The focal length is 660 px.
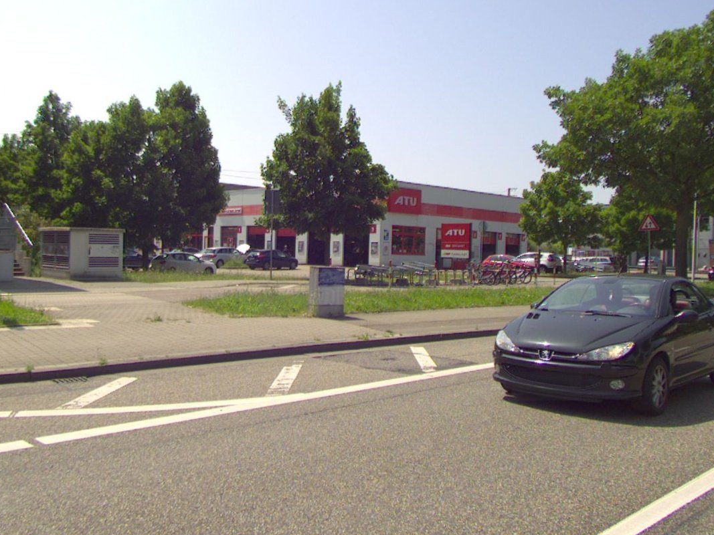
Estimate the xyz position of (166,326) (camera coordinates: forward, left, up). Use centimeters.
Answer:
(1180, 348, -103)

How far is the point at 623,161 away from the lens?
29538 mm

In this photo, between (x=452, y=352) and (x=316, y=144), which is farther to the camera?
(x=316, y=144)

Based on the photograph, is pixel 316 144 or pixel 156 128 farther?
pixel 156 128

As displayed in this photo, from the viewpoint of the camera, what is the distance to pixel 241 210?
218ft

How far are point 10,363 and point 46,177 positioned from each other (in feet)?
107

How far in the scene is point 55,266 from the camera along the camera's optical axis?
22.7 metres

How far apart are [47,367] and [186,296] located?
805cm

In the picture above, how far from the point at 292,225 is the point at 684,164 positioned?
1562 cm

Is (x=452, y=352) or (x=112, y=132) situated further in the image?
(x=112, y=132)

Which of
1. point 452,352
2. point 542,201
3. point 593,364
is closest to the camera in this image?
point 593,364

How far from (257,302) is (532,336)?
8700 millimetres

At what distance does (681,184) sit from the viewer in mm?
25504

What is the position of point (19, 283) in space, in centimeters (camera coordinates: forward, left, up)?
(1925, 1038, -48)

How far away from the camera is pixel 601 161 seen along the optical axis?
27.7 m

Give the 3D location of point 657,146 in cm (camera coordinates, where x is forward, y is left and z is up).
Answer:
(2746, -1144, 450)

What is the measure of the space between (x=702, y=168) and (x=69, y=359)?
2557 cm

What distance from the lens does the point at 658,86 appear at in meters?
26.0

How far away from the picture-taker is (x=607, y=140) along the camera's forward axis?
84.9 feet

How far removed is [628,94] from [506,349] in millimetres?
20707

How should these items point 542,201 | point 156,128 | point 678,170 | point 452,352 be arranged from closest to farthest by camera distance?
point 452,352 → point 678,170 → point 156,128 → point 542,201

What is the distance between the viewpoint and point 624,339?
700cm

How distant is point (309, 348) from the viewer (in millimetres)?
11103
